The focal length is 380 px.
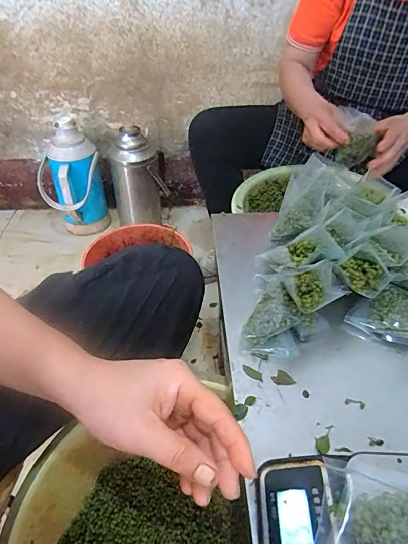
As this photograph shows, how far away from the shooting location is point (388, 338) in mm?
490

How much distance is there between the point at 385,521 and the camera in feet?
0.90

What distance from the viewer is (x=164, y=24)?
42.45 inches

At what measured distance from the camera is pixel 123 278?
51.8cm

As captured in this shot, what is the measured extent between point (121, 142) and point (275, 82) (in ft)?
1.62

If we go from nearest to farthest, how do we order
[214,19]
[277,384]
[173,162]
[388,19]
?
[277,384] < [388,19] < [214,19] < [173,162]

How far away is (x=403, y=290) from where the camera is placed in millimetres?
508

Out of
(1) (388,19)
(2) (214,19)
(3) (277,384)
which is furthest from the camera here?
(2) (214,19)

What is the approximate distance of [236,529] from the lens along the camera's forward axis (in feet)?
1.66

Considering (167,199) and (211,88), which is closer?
(211,88)

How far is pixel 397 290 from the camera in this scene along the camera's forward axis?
51.2cm

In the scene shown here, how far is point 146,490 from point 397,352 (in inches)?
14.88

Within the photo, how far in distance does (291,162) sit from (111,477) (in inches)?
31.68

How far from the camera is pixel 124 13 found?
41.42 inches

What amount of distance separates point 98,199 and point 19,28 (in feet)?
1.69

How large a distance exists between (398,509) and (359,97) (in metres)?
0.89

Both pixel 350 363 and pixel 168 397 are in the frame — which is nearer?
pixel 168 397

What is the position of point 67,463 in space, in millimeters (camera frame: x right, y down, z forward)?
(-180, 252, 506)

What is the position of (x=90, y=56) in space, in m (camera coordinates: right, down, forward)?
(-0.331, -0.626, 1.116)

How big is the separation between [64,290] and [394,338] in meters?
0.43

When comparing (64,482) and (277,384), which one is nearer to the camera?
(277,384)

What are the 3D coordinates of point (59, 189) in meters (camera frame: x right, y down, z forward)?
(-0.444, -0.252, 1.176)

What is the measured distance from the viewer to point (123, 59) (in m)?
1.12
